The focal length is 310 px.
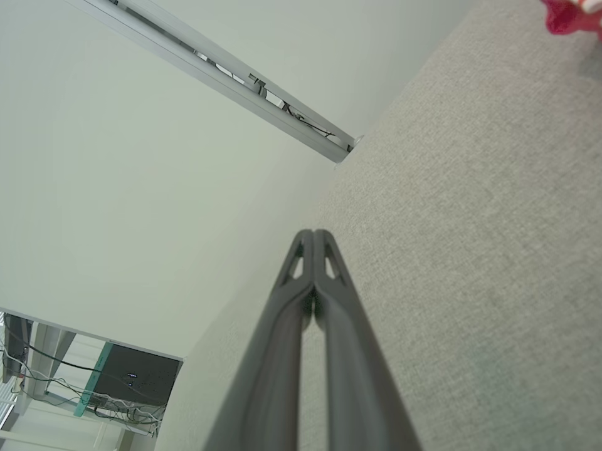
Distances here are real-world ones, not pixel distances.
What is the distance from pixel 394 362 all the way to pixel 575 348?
0.090m

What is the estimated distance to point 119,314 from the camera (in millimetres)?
1017

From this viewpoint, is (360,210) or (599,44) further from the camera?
(360,210)

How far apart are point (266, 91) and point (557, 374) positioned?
0.640m

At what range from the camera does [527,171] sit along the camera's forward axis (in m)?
0.152

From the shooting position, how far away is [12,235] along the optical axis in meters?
0.816

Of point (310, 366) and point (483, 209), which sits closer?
point (483, 209)

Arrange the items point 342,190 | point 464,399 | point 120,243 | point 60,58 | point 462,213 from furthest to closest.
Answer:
1. point 120,243
2. point 60,58
3. point 342,190
4. point 462,213
5. point 464,399

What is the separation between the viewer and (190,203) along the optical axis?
776 mm

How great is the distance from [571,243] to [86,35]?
0.752 metres

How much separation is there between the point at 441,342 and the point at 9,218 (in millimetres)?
1027

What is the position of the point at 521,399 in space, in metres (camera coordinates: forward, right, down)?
(0.116, 0.088, 0.070)

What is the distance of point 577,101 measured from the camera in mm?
143

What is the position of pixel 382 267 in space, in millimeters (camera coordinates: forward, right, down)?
(217, 58, 30)

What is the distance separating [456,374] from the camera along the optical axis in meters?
0.142

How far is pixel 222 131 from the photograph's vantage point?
67.0 cm

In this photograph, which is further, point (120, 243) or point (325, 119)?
point (120, 243)

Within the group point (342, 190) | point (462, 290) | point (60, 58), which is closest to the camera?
point (462, 290)

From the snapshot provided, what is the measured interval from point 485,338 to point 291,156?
0.617m

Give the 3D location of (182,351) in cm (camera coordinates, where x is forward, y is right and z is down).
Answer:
(114.5, -43.3, 46.0)

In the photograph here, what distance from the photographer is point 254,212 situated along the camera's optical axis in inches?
31.32

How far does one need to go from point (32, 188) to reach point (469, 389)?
942mm

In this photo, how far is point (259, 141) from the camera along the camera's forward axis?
0.686 meters
